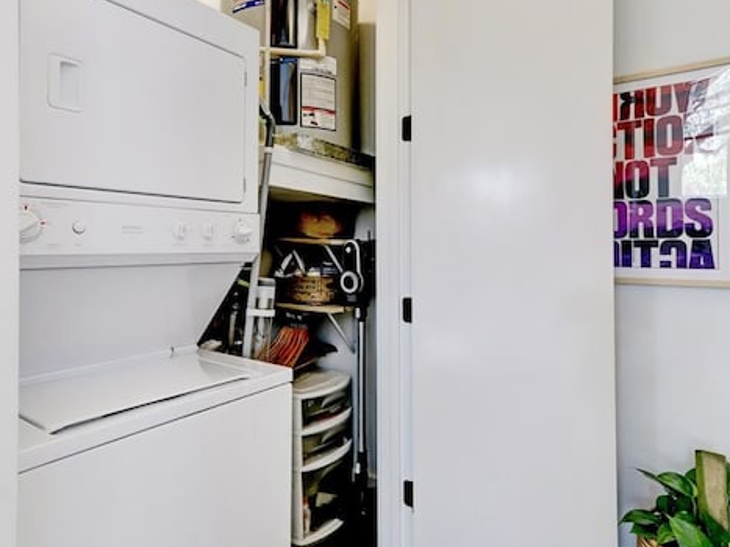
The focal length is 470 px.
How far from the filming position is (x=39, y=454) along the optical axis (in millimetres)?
899

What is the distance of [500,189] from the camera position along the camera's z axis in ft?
5.19

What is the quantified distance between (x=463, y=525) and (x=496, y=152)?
1281mm

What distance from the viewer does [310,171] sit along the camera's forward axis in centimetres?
181

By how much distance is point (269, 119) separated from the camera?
1584 mm

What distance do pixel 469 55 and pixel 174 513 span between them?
1.65 m

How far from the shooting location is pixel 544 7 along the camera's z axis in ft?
4.82

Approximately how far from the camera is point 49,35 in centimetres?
99

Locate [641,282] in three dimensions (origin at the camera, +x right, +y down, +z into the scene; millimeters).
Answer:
(881, 24, 1532)

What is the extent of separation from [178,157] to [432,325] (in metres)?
1.02

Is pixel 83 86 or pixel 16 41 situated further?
pixel 83 86

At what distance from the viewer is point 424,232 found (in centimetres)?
173

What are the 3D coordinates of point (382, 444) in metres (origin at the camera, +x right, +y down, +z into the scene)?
(0.06, 0.66, 1.86)

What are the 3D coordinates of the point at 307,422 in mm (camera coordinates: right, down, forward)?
(-250, 634, 2022)

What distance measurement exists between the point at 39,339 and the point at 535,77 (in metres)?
1.63

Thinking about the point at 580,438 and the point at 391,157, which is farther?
the point at 391,157

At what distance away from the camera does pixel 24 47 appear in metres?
0.95

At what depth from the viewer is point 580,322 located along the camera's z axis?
1.46 meters

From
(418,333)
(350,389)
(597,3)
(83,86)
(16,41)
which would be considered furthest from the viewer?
(350,389)

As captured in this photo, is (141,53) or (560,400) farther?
(560,400)

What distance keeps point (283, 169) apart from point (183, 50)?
54cm

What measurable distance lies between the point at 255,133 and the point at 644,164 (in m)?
1.25

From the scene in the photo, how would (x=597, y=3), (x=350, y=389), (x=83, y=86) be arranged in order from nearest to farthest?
(x=83, y=86) < (x=597, y=3) < (x=350, y=389)
